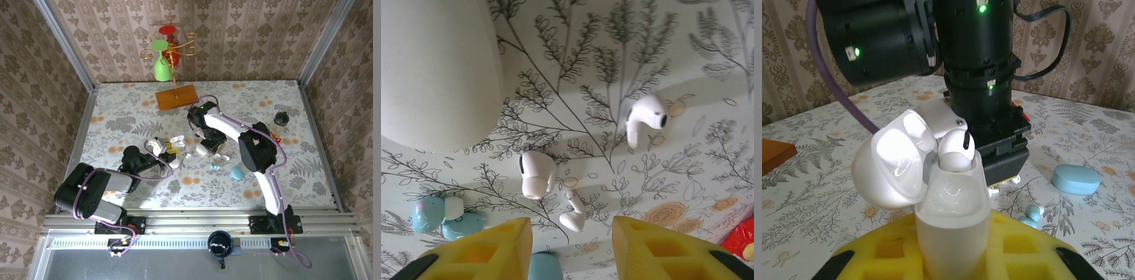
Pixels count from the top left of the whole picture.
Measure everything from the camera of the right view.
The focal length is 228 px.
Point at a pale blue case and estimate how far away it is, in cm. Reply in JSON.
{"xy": [1077, 179], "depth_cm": 29.9}
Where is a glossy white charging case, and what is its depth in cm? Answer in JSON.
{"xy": [951, 204], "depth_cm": 6.1}
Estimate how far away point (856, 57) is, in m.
0.15
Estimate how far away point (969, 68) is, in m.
0.17
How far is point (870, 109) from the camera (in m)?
0.54
